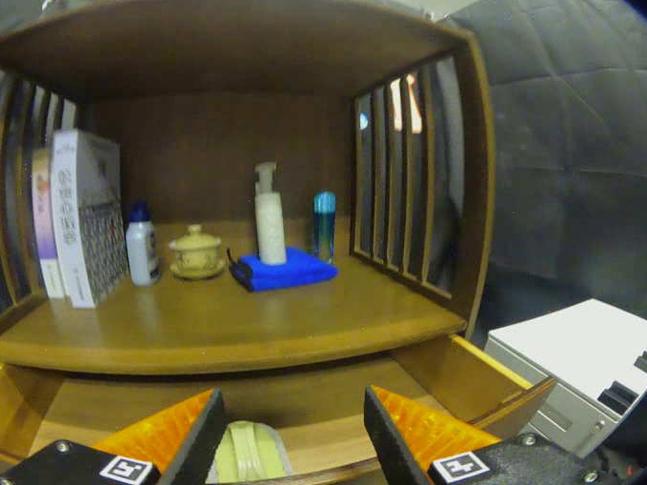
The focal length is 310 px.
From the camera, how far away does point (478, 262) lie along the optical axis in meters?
0.30

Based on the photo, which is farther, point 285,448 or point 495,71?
point 495,71

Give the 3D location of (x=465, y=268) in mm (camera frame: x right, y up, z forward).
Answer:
(156, -30, 316)

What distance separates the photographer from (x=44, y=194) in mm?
280

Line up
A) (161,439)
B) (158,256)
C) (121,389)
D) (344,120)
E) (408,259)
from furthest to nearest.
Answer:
(344,120)
(158,256)
(408,259)
(121,389)
(161,439)

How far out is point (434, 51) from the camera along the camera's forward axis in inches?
11.99

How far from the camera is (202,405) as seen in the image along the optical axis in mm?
116

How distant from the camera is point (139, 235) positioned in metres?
0.37

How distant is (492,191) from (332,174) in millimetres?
352

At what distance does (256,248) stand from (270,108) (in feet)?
0.99

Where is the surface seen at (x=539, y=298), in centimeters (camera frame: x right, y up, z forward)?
(67.3, -18.1, 77.7)

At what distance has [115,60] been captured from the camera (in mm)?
266

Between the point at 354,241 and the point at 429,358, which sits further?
the point at 354,241

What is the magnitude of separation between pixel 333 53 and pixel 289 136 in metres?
0.23

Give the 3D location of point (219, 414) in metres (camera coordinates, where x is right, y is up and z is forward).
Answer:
(-0.048, -0.095, 0.122)

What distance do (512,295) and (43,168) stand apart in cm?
120.6

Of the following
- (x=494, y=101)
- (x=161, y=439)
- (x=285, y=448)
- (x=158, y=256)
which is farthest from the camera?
(x=494, y=101)

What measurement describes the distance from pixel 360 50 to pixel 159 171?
15.51 inches

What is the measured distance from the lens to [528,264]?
83.0 cm

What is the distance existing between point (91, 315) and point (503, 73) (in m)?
1.35

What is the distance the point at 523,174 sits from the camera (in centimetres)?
83.5

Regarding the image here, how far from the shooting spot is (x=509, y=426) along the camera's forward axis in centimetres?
17.3

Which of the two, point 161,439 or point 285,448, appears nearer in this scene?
point 161,439
